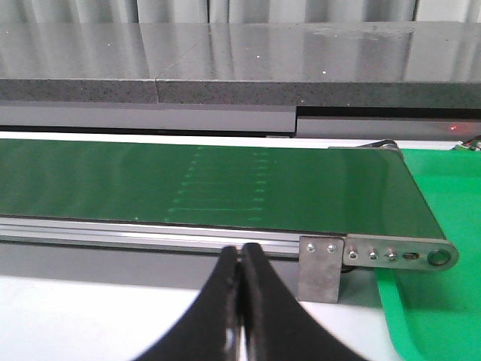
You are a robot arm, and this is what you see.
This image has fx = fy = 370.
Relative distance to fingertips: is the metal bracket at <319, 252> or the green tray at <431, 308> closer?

metal bracket

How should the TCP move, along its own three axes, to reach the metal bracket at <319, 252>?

right by 6.0 cm, down by 9.0 cm, forward by 15.2 cm

